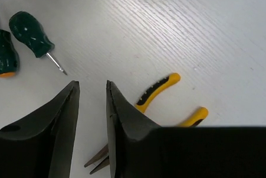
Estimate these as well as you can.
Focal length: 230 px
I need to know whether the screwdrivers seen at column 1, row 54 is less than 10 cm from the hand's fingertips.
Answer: No.
